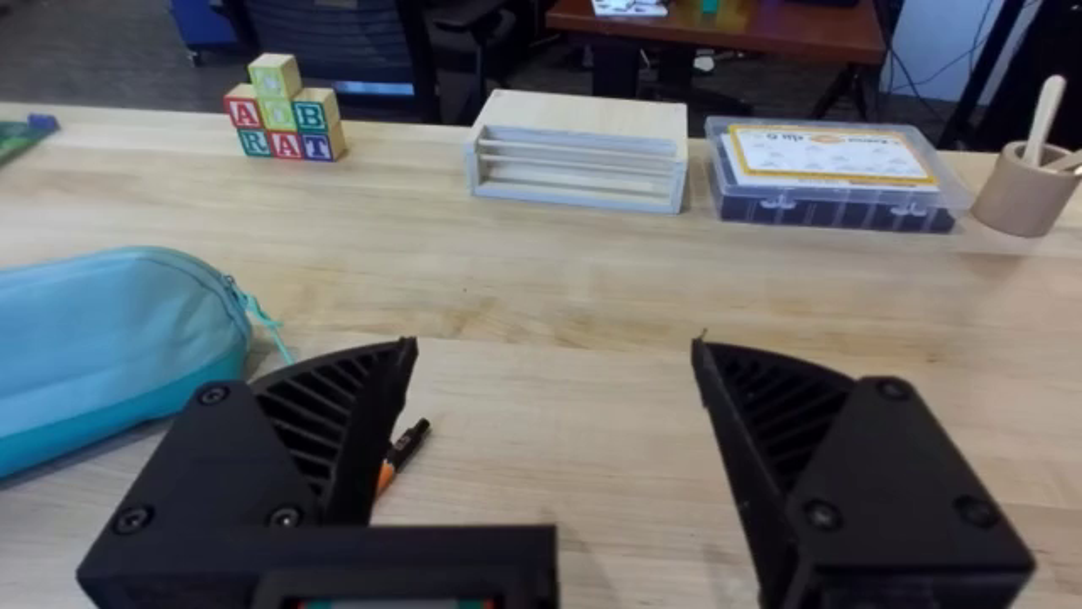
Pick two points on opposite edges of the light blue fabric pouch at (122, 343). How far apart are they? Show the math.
Real size ≈ 9.3 cm
Edge pixels: (105, 253), (137, 422)
Apparent size = √((137 − 105)² + (422 − 253)²) = 172 px
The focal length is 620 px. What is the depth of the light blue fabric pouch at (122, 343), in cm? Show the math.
Distance = focal length × real size ÷ apparent size = 620 × 9.3 ÷ 172 = 33.5 cm
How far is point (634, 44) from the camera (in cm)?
134.4
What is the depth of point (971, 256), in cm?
48.4
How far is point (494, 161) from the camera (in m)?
0.536
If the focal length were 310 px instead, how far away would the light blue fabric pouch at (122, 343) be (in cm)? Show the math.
Distance = focal length × real size ÷ apparent size = 310 × 9.3 ÷ 172 = 16.8 cm
